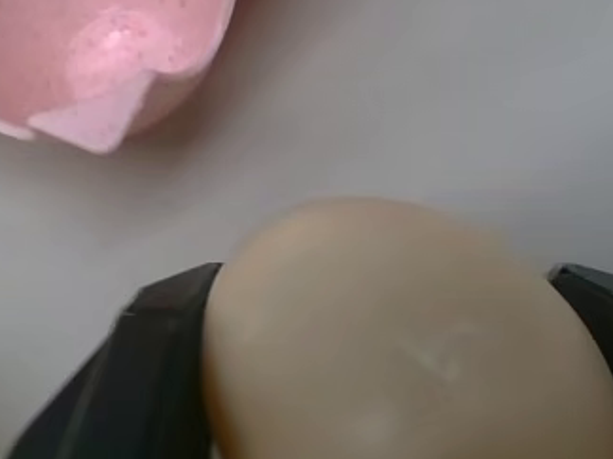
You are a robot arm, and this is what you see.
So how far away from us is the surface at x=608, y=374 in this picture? 7.7 cm
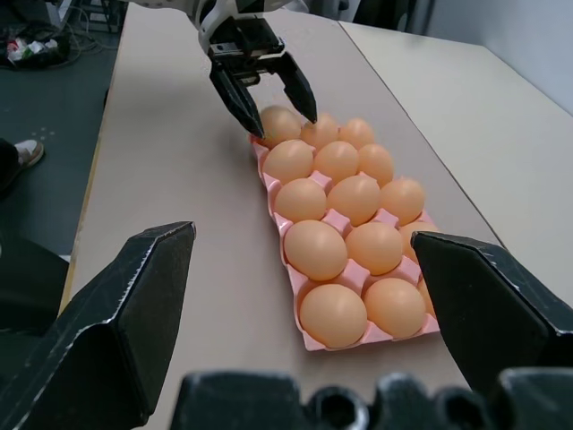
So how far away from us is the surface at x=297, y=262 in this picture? 23.5 cm
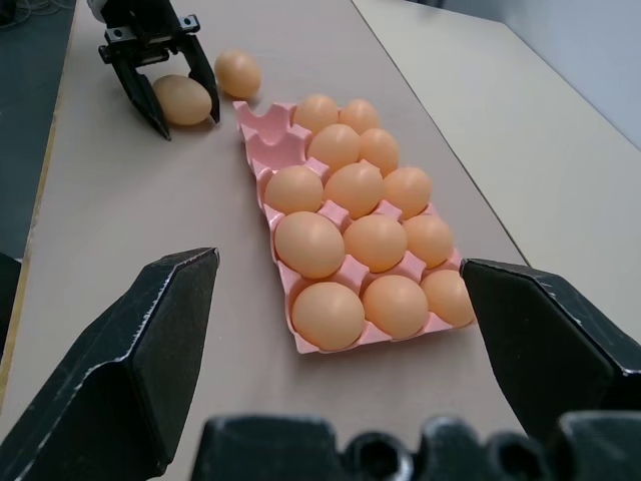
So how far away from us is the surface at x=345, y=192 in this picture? 28.1 cm
